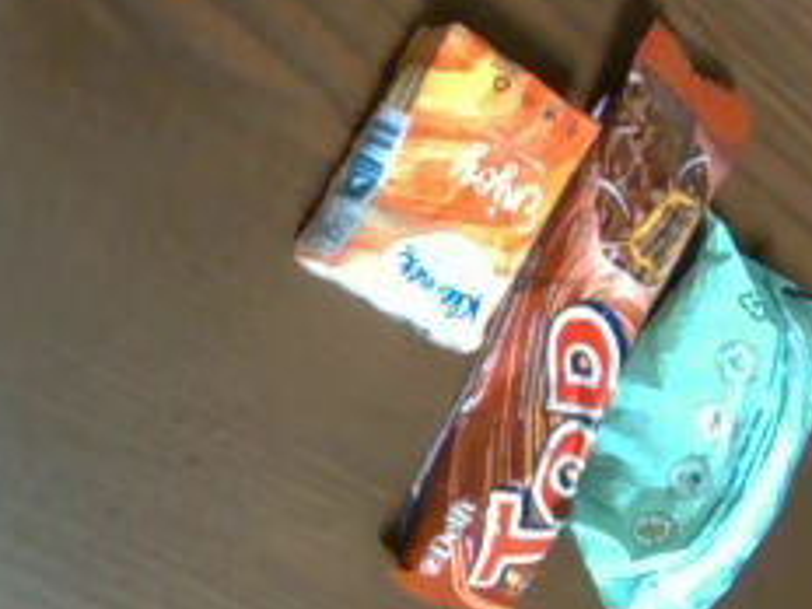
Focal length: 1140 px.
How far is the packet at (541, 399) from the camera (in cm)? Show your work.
Real span ≈ 16.8 cm
Endpoints: (440, 602), (702, 79)
Span in pixels = √((702 - 440)² + (602 - 79)²) = 585 px
Distance = focal length · real span / span in pixels = 1140 · 16.8 / 585 = 32.7 cm
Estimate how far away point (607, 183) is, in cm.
31.2
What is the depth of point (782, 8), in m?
0.34
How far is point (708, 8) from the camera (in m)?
0.34
